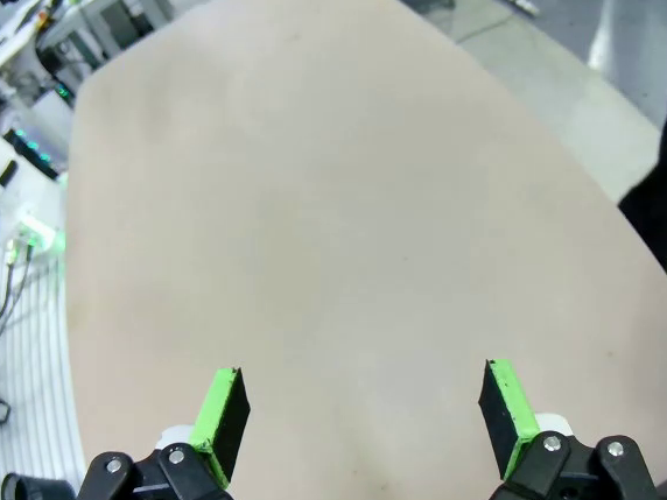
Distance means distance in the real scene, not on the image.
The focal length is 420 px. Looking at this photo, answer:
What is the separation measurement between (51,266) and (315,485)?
0.70m

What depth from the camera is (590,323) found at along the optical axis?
304 mm

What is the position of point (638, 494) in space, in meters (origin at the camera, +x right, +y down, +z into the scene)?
(0.064, 0.050, 0.061)

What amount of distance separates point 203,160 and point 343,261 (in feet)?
0.80

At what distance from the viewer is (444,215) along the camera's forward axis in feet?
1.28

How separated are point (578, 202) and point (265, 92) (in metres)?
0.41

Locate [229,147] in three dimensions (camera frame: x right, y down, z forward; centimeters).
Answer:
(-13.1, -12.9, 51.1)

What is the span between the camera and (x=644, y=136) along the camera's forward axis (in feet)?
3.33

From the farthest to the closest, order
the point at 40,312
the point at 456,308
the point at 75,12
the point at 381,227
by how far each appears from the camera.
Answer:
the point at 75,12 > the point at 40,312 > the point at 381,227 > the point at 456,308

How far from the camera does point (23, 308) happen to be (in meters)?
0.69

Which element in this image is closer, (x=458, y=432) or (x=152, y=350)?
(x=458, y=432)

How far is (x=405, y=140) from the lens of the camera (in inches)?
17.53

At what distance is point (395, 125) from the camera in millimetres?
459

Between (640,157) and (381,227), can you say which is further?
(640,157)

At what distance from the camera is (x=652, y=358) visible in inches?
10.75

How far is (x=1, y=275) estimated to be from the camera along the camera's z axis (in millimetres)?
744

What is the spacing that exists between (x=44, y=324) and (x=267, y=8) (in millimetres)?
706

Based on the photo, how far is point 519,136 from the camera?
0.41m

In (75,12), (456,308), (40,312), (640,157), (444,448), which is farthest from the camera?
(75,12)

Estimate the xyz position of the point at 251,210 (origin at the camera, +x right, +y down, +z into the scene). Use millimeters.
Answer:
(-89, -43, 452)

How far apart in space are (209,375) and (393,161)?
28.3cm

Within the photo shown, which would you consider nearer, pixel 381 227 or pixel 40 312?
pixel 381 227

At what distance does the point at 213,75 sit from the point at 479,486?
0.64m
